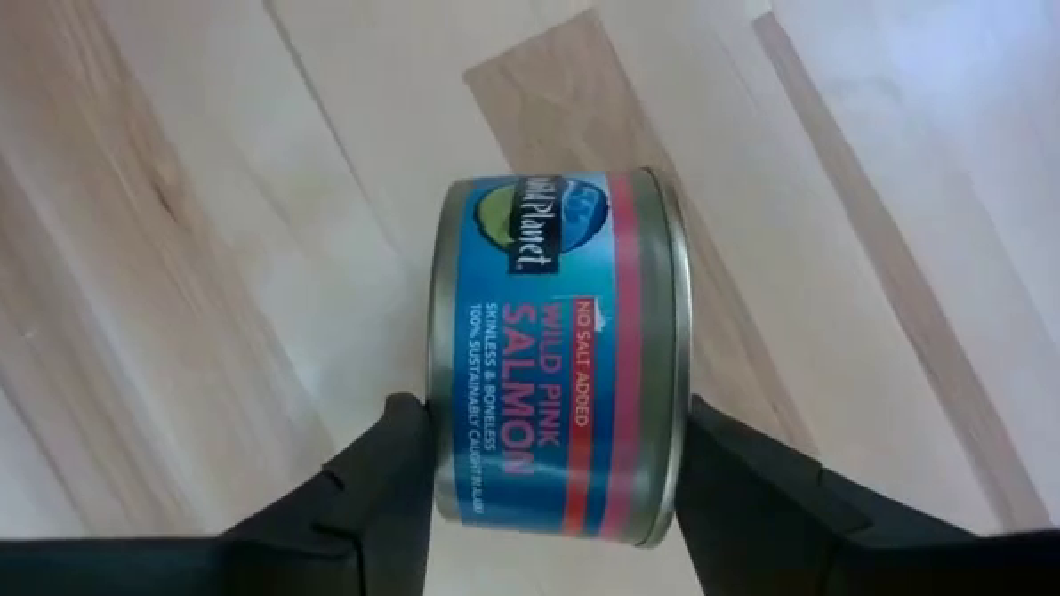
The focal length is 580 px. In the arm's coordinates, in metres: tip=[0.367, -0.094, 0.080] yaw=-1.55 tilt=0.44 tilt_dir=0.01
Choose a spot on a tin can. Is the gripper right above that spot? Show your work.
Tin can: pixel (559, 317)
Where the gripper would land: (549, 426)
Error right in the image ≈ 0.000 m
Error up in the image ≈ 0.019 m
Image right, in the arm's axes = (cos(yaw), sin(yaw)) = (cos(-1.55), sin(-1.55)) = (0.021, -1.000)
Image up, in the arm's axes = (-sin(yaw), cos(yaw)) = (1.000, 0.021)
Move = error right × image right + error up × image up = 0.000 × (0.021, -1.000) + 0.019 × (1.000, 0.021) = (0.019, 0.000) m
Goal = tip + move = (0.367, -0.094) + (0.019, 0.000) = (0.386, -0.094) m
Distance to move = √(0.019² + 0.000²) = 0.019 m
Lined up (within 0.02 m)? 0.019 < 0.02, so yes
